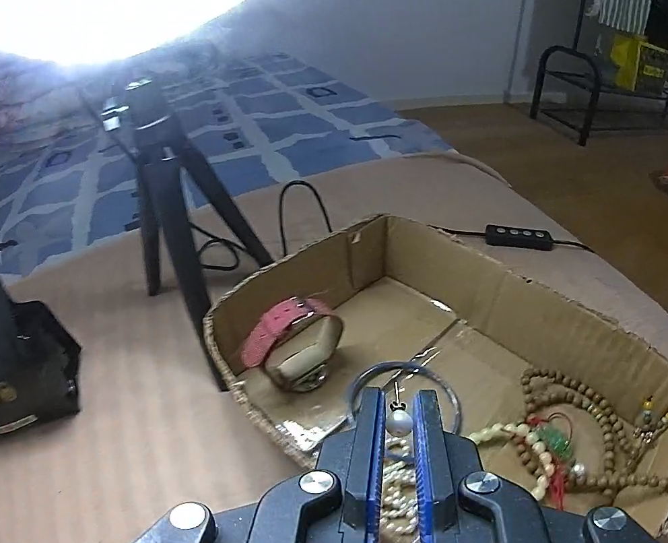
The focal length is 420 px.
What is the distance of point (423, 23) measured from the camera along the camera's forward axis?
1494 millimetres

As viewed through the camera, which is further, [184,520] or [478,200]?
[478,200]

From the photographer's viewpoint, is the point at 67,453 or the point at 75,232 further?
the point at 75,232

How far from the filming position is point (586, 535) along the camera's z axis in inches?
2.05

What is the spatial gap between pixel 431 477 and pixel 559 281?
320mm

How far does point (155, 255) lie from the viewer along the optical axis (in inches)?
12.75

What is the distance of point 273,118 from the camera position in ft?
2.384

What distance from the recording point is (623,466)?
0.183 meters

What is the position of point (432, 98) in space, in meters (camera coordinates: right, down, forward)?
(0.426, -0.794, 1.740)

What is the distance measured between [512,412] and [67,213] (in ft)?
1.943

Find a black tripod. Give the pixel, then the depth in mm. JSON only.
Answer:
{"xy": [171, 208], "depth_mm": 240}

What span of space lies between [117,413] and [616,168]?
1719mm

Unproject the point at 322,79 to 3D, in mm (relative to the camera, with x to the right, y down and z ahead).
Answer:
(-40, -479, 964)

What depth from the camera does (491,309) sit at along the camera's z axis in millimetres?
276

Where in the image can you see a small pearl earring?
[398, 422]

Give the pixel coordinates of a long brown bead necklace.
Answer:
(589,410)

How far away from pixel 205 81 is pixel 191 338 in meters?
0.848

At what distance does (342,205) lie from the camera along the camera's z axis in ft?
1.446

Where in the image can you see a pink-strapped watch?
(292, 343)

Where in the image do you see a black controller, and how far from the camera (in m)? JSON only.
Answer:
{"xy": [518, 238], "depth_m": 0.375}

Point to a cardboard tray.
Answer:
(589,309)

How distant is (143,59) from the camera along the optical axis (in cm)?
19.6
